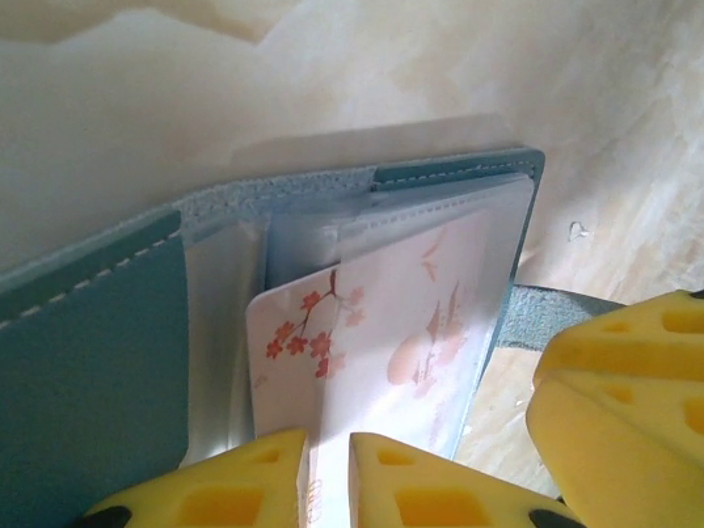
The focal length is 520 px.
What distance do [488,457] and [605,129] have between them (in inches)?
5.34

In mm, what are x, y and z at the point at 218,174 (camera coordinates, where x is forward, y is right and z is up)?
(75, -20, 13)

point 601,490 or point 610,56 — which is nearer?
point 601,490

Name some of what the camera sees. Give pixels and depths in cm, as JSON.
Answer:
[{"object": "holder", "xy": [46, 381], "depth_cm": 5.5}]

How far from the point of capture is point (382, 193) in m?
0.10

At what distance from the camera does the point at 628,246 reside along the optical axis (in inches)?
8.56

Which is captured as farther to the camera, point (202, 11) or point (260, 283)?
point (260, 283)

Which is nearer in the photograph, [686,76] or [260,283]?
[260,283]

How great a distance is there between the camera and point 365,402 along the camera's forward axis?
101 mm

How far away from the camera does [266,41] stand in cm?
7.2

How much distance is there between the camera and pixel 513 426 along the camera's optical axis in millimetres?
220

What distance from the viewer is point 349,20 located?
79 mm

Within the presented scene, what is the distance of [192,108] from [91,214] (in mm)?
19

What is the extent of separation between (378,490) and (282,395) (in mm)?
23

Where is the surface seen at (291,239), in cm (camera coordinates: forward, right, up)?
(8.1, -0.9, 0.4)

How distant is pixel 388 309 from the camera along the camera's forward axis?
0.09 m

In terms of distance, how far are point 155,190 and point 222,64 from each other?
0.063 ft

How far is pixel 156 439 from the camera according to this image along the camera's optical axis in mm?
73
